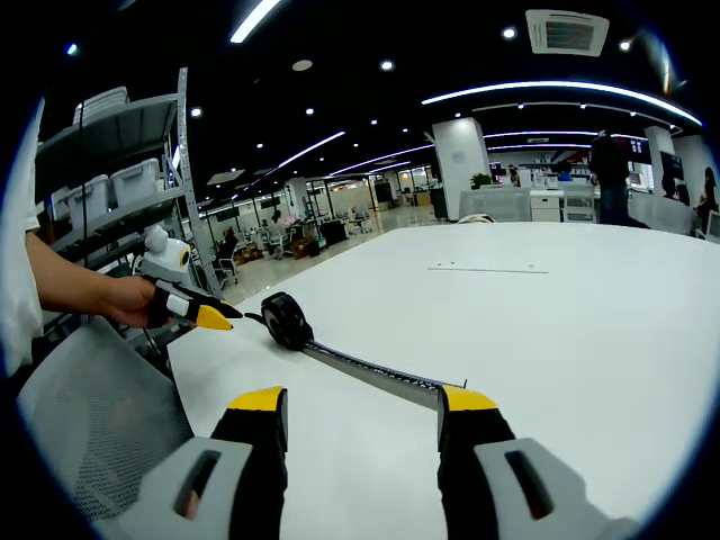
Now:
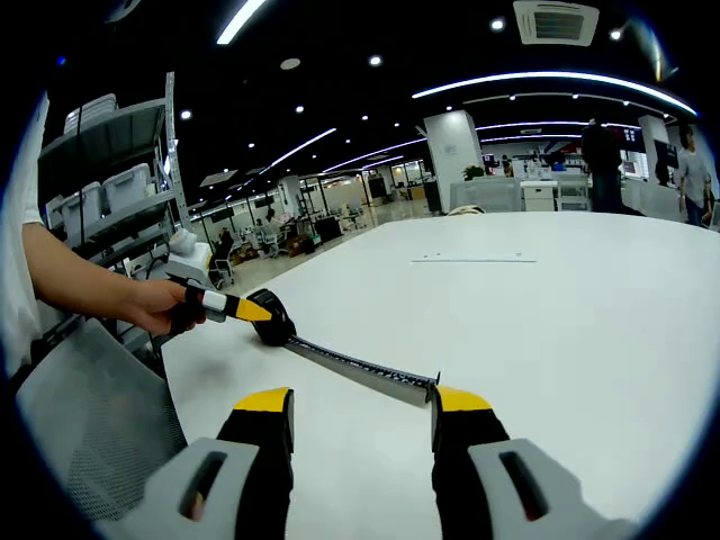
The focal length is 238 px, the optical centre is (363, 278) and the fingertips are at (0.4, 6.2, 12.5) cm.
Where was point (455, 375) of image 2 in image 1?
[475, 380]
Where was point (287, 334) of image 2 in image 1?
[304, 339]
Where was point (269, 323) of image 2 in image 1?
[286, 327]
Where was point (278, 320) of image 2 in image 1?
[296, 324]
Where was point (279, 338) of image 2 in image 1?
[296, 342]
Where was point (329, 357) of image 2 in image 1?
[350, 363]
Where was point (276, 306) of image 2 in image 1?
[294, 310]
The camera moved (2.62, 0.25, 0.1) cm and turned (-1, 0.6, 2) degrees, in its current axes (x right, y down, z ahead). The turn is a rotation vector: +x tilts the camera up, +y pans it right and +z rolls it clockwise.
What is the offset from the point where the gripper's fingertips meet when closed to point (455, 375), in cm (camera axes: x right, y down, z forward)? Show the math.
Match in image 1: (475, 380)
Lens distortion: too large to triangulate
Estimated depth: about 21.8 cm
Right of the camera: about 9.4 cm
Down from the camera: about 10.0 cm
From the fingertips = (right, down, depth) - fingertips = (9.4, 10.0, 21.8) - (0.4, 6.2, 12.5) = (9.0, 3.8, 9.3) cm
Is that point where the fingertips would close? no
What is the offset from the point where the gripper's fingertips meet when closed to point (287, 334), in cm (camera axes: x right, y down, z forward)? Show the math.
Match in image 1: (304, 339)
Lens distortion: too large to triangulate
Estimated depth: about 35.3 cm
Right of the camera: about -11.9 cm
Down from the camera: about 8.8 cm
From the fingertips = (right, down, depth) - fingertips = (-11.9, 8.8, 35.3) - (0.4, 6.2, 12.5) = (-12.3, 2.6, 22.8) cm
Is that point where the fingertips would close? no
